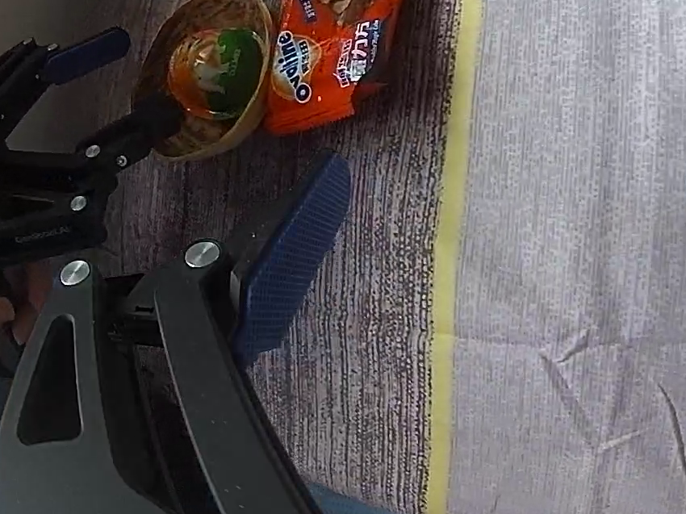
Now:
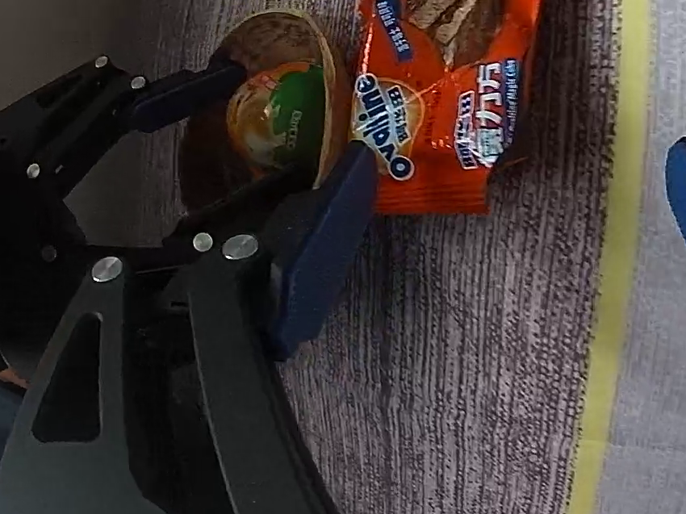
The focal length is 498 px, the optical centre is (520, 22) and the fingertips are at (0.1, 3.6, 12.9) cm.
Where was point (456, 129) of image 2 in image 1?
[338, 63]
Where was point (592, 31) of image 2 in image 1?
[441, 12]
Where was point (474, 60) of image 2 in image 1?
[354, 21]
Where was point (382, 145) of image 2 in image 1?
[292, 77]
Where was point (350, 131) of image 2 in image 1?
[273, 69]
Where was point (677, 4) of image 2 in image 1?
out of view
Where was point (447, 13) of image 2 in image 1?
out of view
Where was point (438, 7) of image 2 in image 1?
out of view
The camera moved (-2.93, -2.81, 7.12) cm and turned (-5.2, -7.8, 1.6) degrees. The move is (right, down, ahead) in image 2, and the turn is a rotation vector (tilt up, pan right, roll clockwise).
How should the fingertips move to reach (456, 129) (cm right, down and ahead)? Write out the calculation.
Match in image 1: (338, 63)
Lens distortion: small
Corrected for the turn = (338, 63) rotated by (5.2, 7.8, -1.6) degrees = (413, 21)
Disparity in y = 21 - 129 = -108 px
Pixels from centre = 21 - 22 = -1 px
Depth = (focal length * move down - pixels from centre * move ahead) / disparity = (498 * (-2.81) - (-1) * 7.12) / (-108) = (-1399.38 - (-7.12)) / (-108) = -1392.26 / (-108) = 12.9 cm
Right of the camera = (x - centre x) * depth / focal length = (456 - 520) * 12.9 / 498 = -1.7 cm
Down from the camera = (y - centre y) * depth / focal length = (129 - 22) * 12.9 / 498 = 2.8 cm
Offset = (right, down, depth) - fingertips = (-1.7, 2.8, 12.9) - (0.1, 3.6, 12.9) = (-1.8, -0.8, 0.0) cm
Between the fingers? yes
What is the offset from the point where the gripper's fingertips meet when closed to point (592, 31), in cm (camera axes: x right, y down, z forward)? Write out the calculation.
Match in image 1: (441, 12)
Lens distortion: small
Corrected for the turn = (441, 12) rotated by (5.2, 7.8, -1.6) degrees = (508, -32)
Disparity in x = 508 - 592 = -84 px
Pixels from centre = 508 - 520 = -12 px
Depth = (focal length * move right - pixels from centre * move ahead) / disparity = (498 * (-2.93) - (-12) * 7.12) / (-84) = (-1459.14 - (-85.44)) / (-84) = -1373.7 / (-84) = 16.4 cm
Right of the camera = (x - centre x) * depth / focal length = (592 - 520) * 16.4 / 498 = 2.4 cm
Down from the camera = (y - centre y) * depth / focal length = (31 - 22) * 16.4 / 498 = 0.3 cm
Offset = (right, down, depth) - fingertips = (2.4, 0.3, 16.4) - (0.1, 3.6, 12.9) = (2.3, -3.3, 3.5) cm
Between the fingers? no
